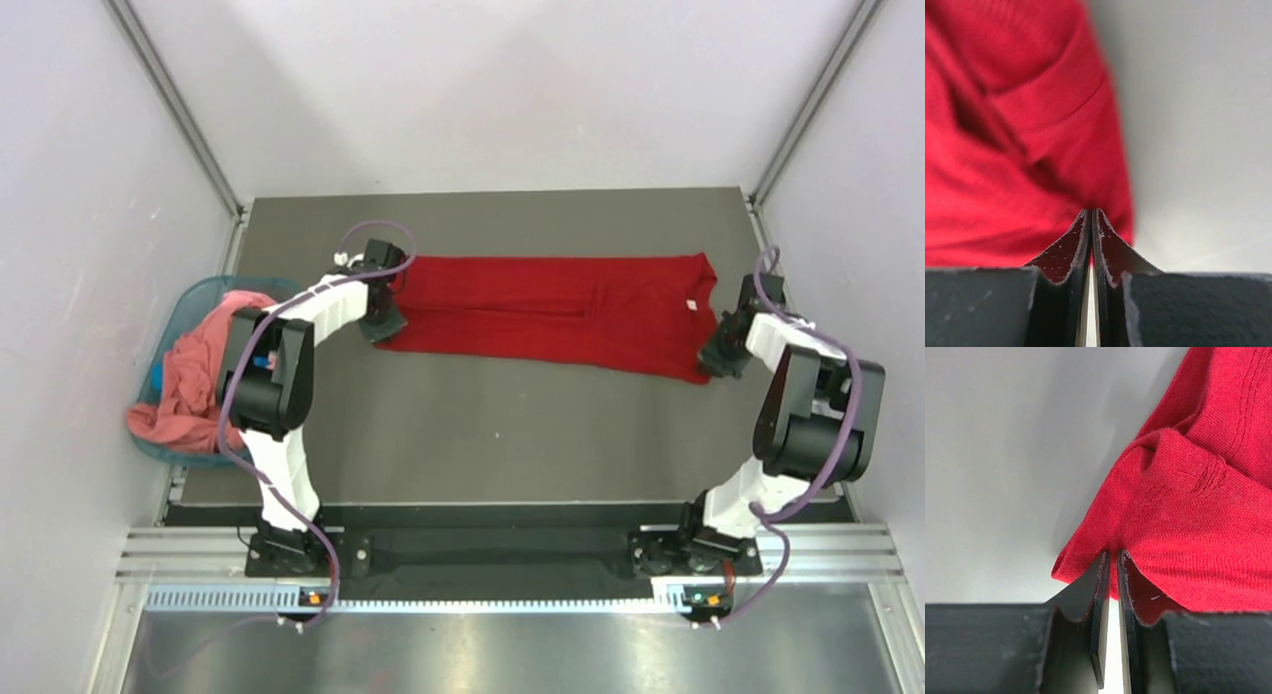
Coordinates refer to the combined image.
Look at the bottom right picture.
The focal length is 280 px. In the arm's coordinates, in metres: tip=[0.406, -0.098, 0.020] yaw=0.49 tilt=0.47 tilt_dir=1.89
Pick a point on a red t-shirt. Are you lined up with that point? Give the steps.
Red t-shirt: pixel (1223, 513)
Going straight down, the gripper lands at: (1112, 557)
Offset right in the picture ≈ 0.055 m
Offset up in the picture ≈ 0.024 m
Picture right, in the arm's axes = (cos(yaw), sin(yaw)) = (cos(0.49), sin(0.49)) = (0.882, 0.471)
Picture up, in the arm's axes = (-sin(yaw), cos(yaw)) = (-0.471, 0.882)
Move = offset right · picture right + offset up · picture up = 0.055 · (0.882, 0.471) + 0.024 · (-0.471, 0.882) = (0.037, 0.047) m
New position = tip + move = (0.406, -0.098) + (0.037, 0.047) = (0.443, -0.051) m
Distance to move = √(0.037² + 0.047²) = 0.060 m
Lined up (within 0.02 m)? 0.060 ≥ 0.02, so no
